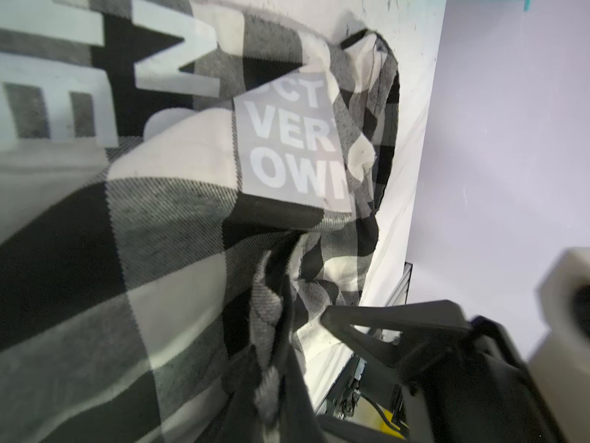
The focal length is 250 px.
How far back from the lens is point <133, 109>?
I'd estimate 8.5 cm.
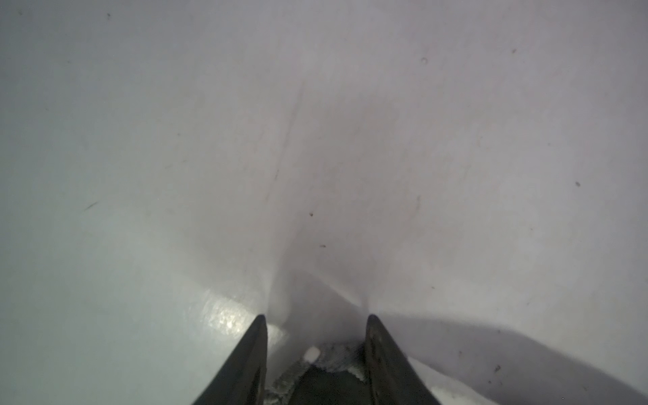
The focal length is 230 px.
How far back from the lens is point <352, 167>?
I'd estimate 9.0 cm.
